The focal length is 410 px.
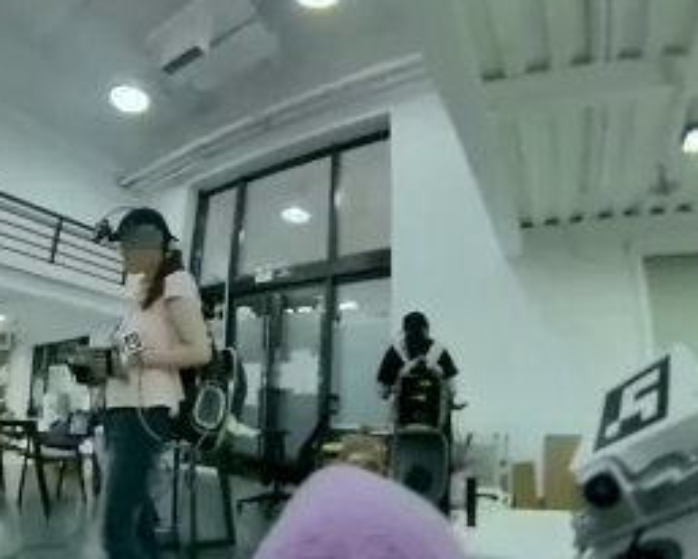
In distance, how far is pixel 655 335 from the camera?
303.1 cm

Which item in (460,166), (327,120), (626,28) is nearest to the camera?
(626,28)

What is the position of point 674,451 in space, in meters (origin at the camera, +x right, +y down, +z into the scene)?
(0.153, 0.075, 0.148)

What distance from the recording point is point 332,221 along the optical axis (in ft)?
17.34

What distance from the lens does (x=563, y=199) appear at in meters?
3.23

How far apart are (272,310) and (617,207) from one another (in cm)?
408.2

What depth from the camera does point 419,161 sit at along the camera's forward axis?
14.864ft

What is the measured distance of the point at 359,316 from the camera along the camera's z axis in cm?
470.1

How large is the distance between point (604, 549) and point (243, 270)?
19.476 ft

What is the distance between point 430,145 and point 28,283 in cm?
536.0

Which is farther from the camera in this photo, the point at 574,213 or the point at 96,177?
the point at 96,177

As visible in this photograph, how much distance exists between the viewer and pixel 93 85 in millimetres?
5328

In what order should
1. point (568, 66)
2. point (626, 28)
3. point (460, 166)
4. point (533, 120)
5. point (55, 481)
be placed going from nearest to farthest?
point (626, 28) → point (568, 66) → point (533, 120) → point (55, 481) → point (460, 166)

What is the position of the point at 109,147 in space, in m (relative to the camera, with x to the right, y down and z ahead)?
(-3.920, -2.294, 6.280)

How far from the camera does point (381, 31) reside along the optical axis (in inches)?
183.23

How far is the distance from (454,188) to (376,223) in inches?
44.00

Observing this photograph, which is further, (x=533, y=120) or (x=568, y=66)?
(x=533, y=120)

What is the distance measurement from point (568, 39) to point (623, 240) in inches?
87.82

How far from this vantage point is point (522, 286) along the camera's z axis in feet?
12.00

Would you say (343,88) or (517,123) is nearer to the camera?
(517,123)

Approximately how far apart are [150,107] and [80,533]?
19.067 feet

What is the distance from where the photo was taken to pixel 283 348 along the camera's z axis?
16.779 ft

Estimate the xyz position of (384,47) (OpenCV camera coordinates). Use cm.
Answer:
(41.8, -287.8, 485.4)
